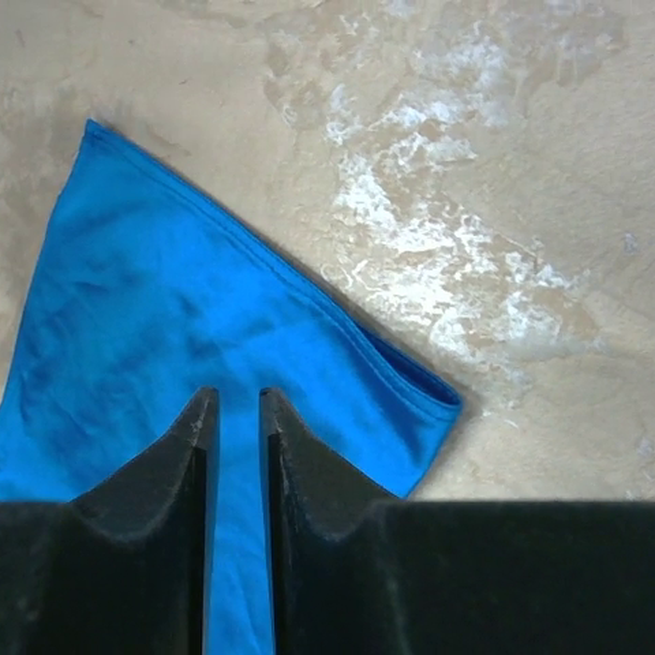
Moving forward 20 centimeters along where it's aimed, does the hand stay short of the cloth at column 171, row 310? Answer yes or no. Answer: No.
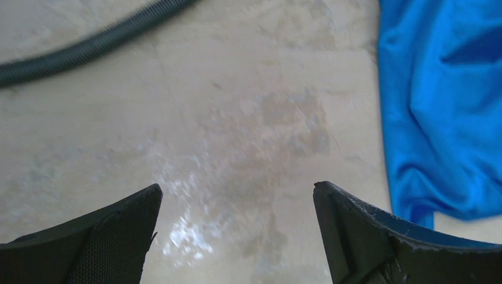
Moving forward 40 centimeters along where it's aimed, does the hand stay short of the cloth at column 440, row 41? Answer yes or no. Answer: No.
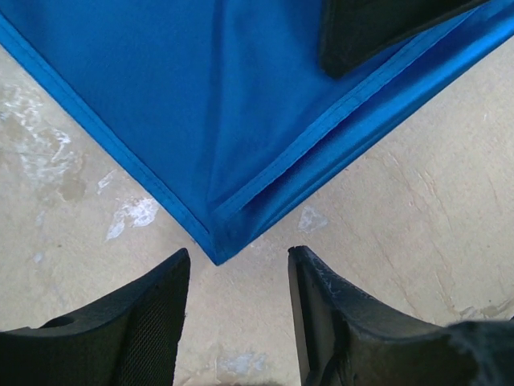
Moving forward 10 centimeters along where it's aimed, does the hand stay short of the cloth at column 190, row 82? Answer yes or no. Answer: No.
